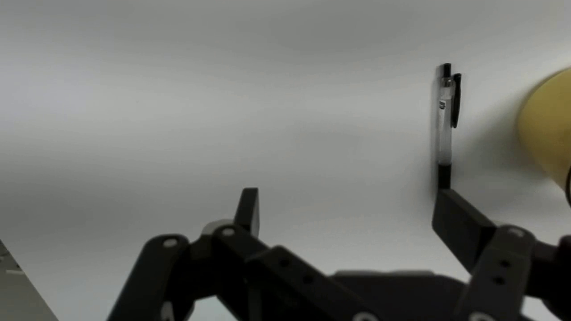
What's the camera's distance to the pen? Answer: 28.4 cm
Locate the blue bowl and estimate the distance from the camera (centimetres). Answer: I can't answer that: there isn't a blue bowl in the photo.
